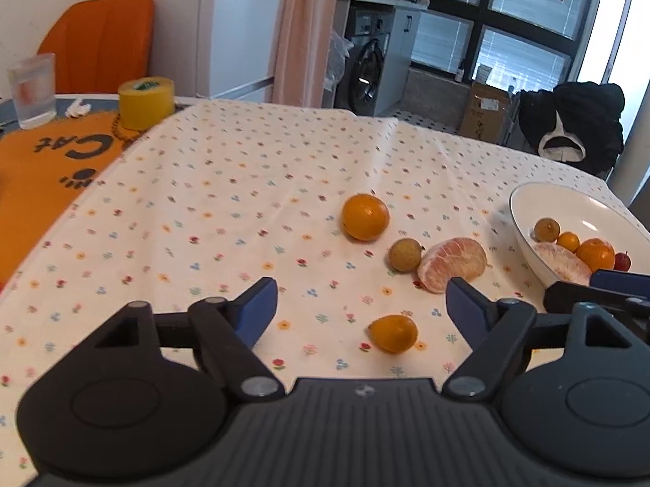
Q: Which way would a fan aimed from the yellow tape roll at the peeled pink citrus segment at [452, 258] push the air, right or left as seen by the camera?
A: Right.
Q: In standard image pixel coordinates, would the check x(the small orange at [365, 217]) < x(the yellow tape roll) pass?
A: No.
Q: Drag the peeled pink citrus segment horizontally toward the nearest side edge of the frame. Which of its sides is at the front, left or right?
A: Right.
